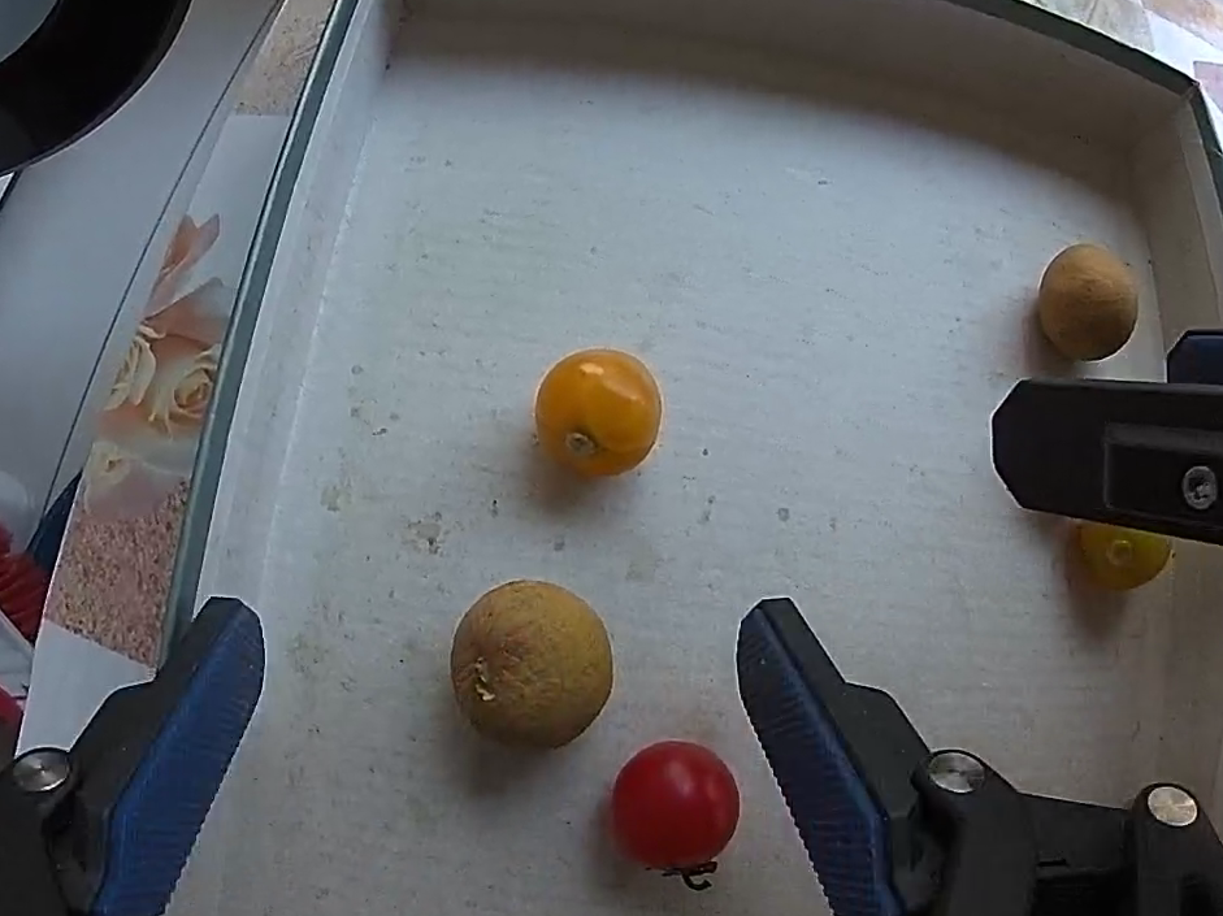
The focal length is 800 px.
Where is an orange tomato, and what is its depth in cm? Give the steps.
Pixel: (598, 413)
Endpoints: (592, 349), (605, 477)
Apparent span = √((605 - 592)² + (477 - 349)²) = 129 px
Actual span ≈ 2.2 cm
Depth = focal length · actual span / apparent span = 800 · 2.2 / 129 = 13.6 cm
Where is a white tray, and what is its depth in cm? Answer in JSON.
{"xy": [753, 185], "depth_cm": 15.8}
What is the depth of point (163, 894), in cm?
7.0
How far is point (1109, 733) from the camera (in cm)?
12.2
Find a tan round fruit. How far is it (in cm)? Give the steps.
Pixel: (530, 664)
Endpoints: (450, 664), (614, 664)
Apparent span = 614 - 450 = 164 px
Actual span ≈ 2.6 cm
Depth = focal length · actual span / apparent span = 800 · 2.6 / 164 = 12.7 cm
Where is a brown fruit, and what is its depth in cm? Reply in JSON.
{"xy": [1085, 321], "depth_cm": 13.4}
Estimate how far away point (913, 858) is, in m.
0.063
